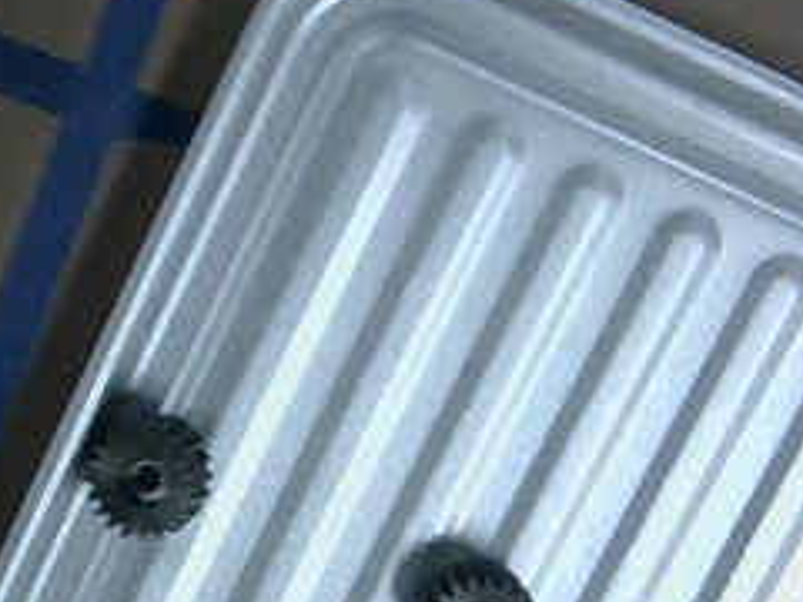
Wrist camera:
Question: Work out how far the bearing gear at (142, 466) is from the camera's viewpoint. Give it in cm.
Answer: 28.0 centimeters

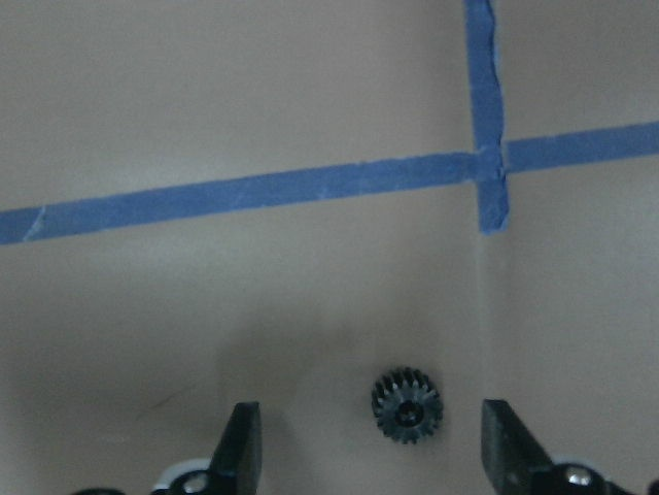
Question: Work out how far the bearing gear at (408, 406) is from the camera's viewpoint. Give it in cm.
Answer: 15.5 centimeters

